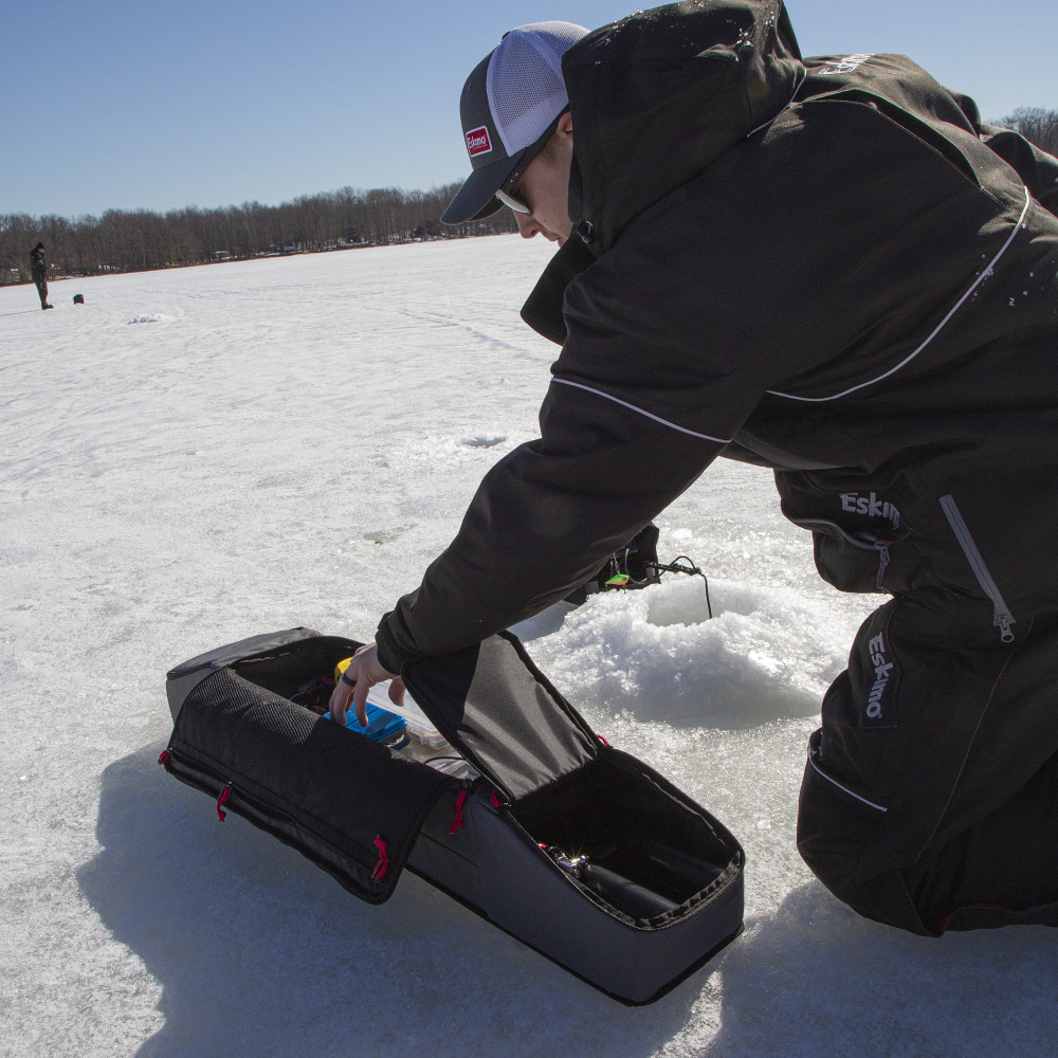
Guess how far the open bag lid at pixel x=503, y=714 is from the lens. A rough figure will do.
Answer: 6 ft
Please tell me the depth of the white and black trucker cap at pixel x=511, y=111 as seen from the camera. A rough figure will do.
Answer: 5 ft
